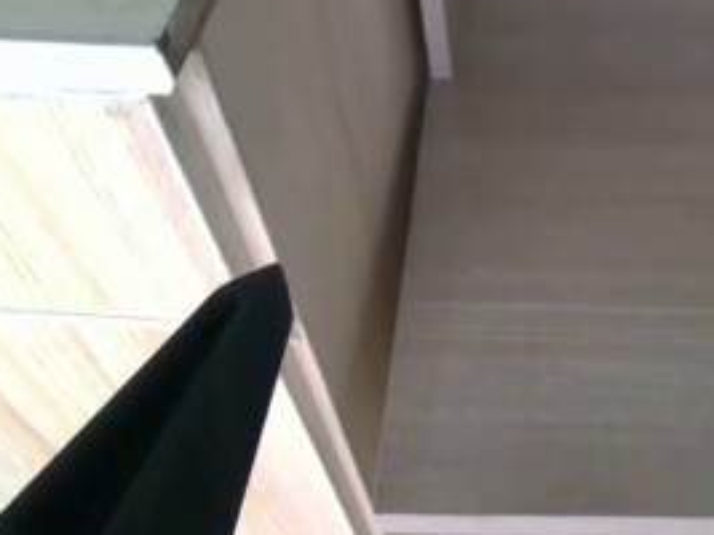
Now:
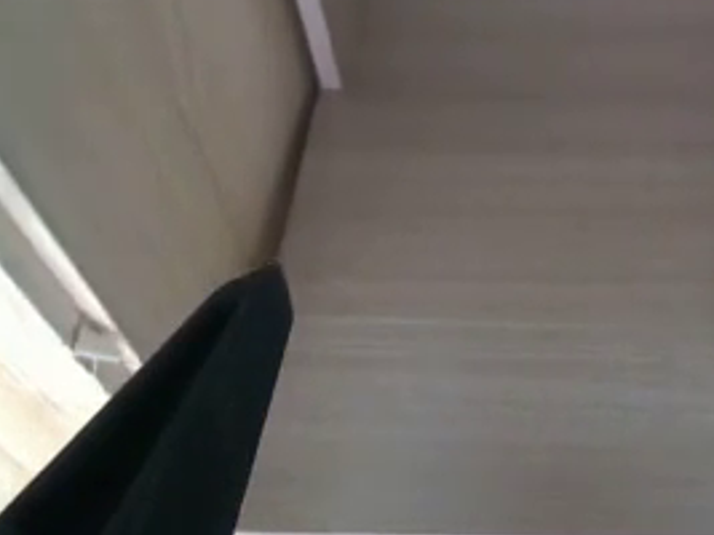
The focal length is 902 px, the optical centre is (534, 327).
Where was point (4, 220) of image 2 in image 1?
[223, 200]
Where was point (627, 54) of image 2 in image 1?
out of view
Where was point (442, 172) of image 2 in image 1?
[561, 161]
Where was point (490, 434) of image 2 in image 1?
[636, 417]
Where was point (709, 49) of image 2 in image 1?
out of view
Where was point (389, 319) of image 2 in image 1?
[524, 305]
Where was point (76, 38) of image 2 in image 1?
[280, 21]
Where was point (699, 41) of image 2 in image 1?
out of view
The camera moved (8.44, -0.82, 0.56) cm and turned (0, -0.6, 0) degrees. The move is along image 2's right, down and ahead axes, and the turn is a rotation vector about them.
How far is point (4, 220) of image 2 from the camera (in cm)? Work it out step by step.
In image 1: (223, 200)
Lens distortion: small
Corrected for the turn = (223, 200) rotated by (0, 0.6, 0) degrees = (234, 200)
Shift in x = 234 - 4 = 230 px
Pixels from centre = 234 - 534 = -300 px
Depth = (focal length * move right - pixels from centre * move ahead) / shift = (902 * 8.44 - (-300) * 0.56) / 230 = (7612.88 - (-168)) / 230 = 7780.88 / 230 = 33.8 cm
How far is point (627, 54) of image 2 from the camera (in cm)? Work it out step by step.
In image 1: out of view, so can't triangulate
Estimated depth ≈ 65.9 cm
